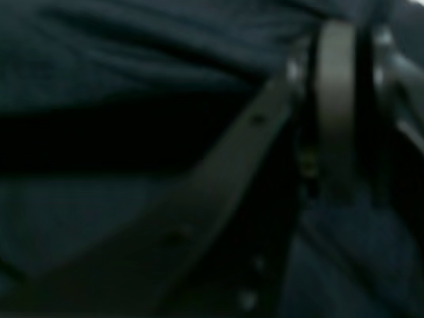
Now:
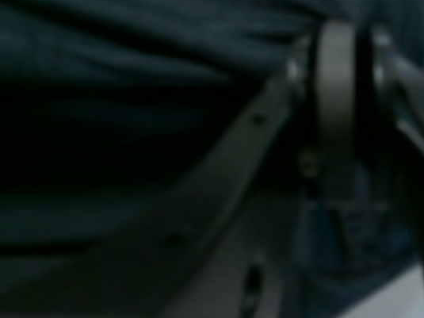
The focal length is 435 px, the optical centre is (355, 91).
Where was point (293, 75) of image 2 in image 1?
on the gripper
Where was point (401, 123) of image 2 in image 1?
on the gripper
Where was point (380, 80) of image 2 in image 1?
on the gripper
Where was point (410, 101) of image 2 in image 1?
on the gripper
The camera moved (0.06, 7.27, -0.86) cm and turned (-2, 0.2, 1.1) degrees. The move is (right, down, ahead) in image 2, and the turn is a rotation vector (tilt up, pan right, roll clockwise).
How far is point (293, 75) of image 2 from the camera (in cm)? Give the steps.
Match in image 1: it moves with the camera, so can't triangulate
Depth ≈ 9.8 cm
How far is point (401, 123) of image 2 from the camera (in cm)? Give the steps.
Match in image 1: it moves with the camera, so can't triangulate
Depth ≈ 8.8 cm
